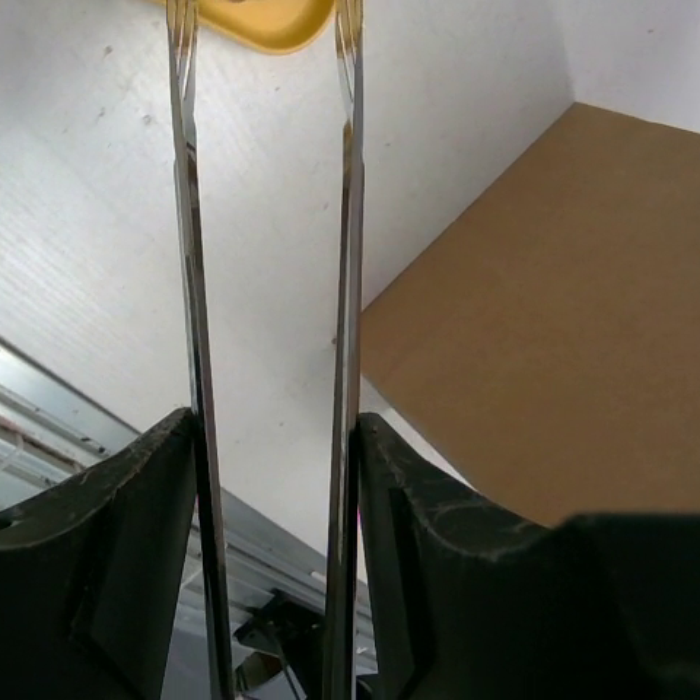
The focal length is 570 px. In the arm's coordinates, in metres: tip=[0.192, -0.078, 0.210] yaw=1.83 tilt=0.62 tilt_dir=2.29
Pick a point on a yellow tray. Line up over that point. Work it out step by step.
Yellow tray: at (267, 25)
Where the gripper would land: (75, 194)
Error right in the picture ≈ 0.108 m
Error up in the picture ≈ 0.069 m
Picture right, in the arm's axes = (cos(yaw), sin(yaw)) = (cos(1.83), sin(1.83)) = (-0.256, 0.967)
Picture up, in the arm's axes = (-sin(yaw), cos(yaw)) = (-0.967, -0.256)
Move = error right × picture right + error up × picture up = 0.108 × (-0.256, 0.967) + 0.069 × (-0.967, -0.256) = (-0.094, 0.087) m
New position = tip + move = (0.192, -0.078) + (-0.094, 0.087) = (0.098, 0.009) m
Length of the move = √((-0.094)² + 0.087²) = 0.128 m
Lined up before the move (within 0.02 m)? 0.128 ≥ 0.02, so no
